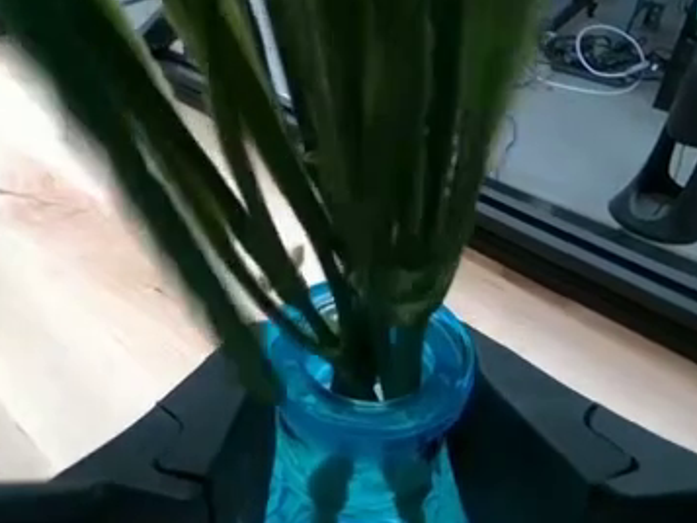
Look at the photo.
How far is it from the fingertips to the blue vase @ (360, 428)?
=> 0.027 m
